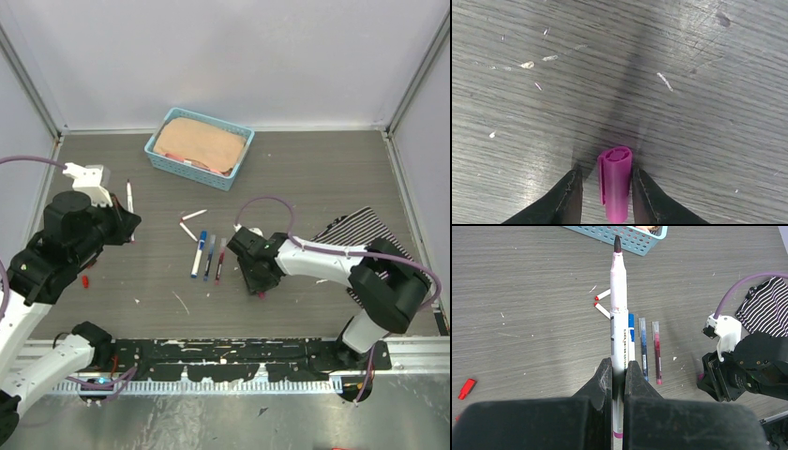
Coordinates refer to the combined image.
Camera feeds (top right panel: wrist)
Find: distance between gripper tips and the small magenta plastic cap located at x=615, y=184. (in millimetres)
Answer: 9
